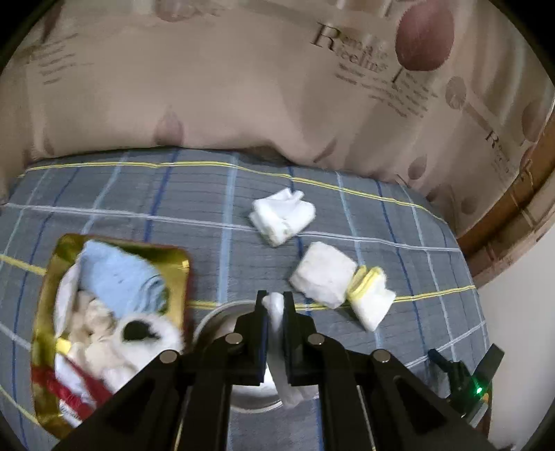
Query: Which is closer: pixel (242, 226), pixel (101, 310)?
[A] pixel (242, 226)
[B] pixel (101, 310)
Result: B
Query: Are the camera and pixel (185, 149) more than 6 inches apart?
[A] No
[B] Yes
Result: B
Query: Guess how far pixel (101, 205) is from the lens.
[A] 9.4 inches
[B] 5.2 inches
Result: A
Query: Estimate the distance between the camera and pixel (320, 147).
[A] 13.8 inches
[B] 50.2 inches
[C] 26.3 inches
[D] 95.5 inches
Result: A
Query: Let me know the depth of pixel (376, 116).
[A] 7.0 inches
[B] 17.1 inches
[C] 26.6 inches
[D] 11.0 inches
Result: D
Query: what depth is pixel (199, 346) at
[A] 4.5 inches
[B] 12.0 inches
[C] 19.7 inches
[D] 7.3 inches
Result: D
